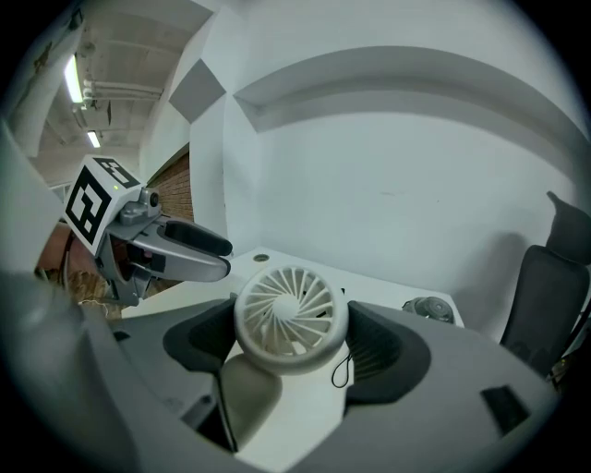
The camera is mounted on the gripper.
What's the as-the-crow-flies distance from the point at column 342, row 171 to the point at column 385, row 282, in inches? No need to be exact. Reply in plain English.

I'd say 17 in.

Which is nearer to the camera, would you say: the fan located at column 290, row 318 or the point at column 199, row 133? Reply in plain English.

Should be the fan located at column 290, row 318.

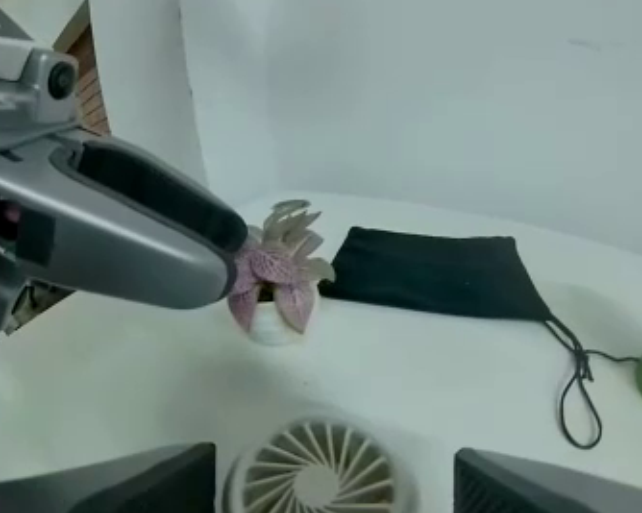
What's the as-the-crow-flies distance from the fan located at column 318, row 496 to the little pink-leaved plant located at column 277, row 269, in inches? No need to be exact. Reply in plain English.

I'd say 4 in.

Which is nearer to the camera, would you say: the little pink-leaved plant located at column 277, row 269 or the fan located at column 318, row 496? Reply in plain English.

Should be the fan.

